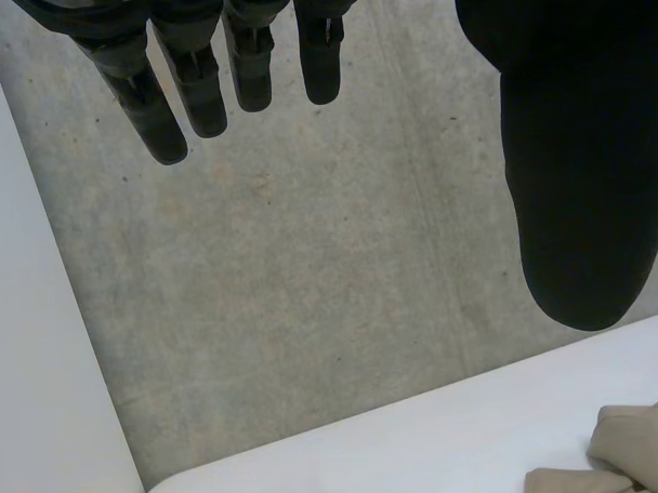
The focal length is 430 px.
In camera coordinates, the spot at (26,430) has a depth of 46 cm.
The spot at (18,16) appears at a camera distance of 63 cm.
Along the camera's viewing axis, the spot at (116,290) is 66 cm out.
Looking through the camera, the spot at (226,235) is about 67 cm away.
